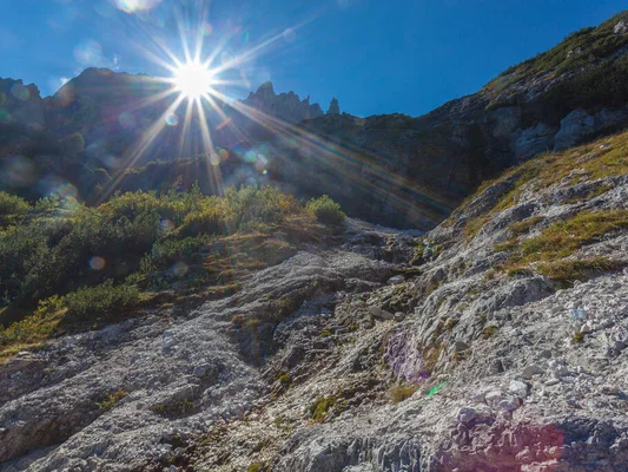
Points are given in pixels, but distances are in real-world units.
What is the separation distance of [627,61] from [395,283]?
37640 millimetres

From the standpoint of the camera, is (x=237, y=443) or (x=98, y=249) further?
(x=98, y=249)

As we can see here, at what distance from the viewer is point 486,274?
10.3m

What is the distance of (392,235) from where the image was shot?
30.9 m

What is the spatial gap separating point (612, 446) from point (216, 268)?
865 inches

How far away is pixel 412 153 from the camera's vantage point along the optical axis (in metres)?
50.5

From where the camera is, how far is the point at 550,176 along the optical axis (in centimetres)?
2057

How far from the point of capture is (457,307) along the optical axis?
9.50 meters

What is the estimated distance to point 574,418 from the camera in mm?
4279

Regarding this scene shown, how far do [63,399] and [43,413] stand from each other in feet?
2.11

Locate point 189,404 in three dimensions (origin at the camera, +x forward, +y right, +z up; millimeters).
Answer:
(11407, -4011, -5395)

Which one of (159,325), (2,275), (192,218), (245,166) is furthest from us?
(245,166)

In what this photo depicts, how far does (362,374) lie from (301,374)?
2.79 metres

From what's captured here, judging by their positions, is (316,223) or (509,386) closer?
(509,386)

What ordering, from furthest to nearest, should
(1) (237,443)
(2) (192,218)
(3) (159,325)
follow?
(2) (192,218) → (3) (159,325) → (1) (237,443)

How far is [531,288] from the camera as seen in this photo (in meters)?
8.21

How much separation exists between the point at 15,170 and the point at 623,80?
87.7 meters

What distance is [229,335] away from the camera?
15.8m

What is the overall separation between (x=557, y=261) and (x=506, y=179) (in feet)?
61.3

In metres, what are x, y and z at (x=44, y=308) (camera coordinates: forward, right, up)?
(19.09, -14.50, -3.89)

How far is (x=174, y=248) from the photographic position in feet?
84.3

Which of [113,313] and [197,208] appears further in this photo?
[197,208]

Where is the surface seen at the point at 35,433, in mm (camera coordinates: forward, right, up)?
(10736, -8402, -5964)
